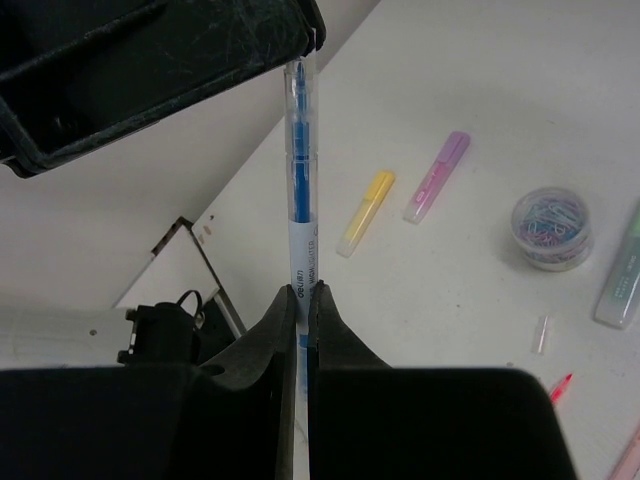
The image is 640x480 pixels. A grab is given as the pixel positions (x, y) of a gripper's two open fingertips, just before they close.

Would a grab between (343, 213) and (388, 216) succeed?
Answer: Yes

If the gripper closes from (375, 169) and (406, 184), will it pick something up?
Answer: No

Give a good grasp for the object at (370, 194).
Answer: [[354, 207], [378, 217]]

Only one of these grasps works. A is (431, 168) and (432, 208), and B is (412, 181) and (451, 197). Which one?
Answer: B

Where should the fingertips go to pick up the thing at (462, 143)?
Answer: [[423, 173], [453, 182]]

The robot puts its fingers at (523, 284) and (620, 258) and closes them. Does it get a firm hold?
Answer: No

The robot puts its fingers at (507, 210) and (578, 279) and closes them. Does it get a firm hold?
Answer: Yes

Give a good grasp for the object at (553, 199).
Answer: [[505, 246], [604, 221]]

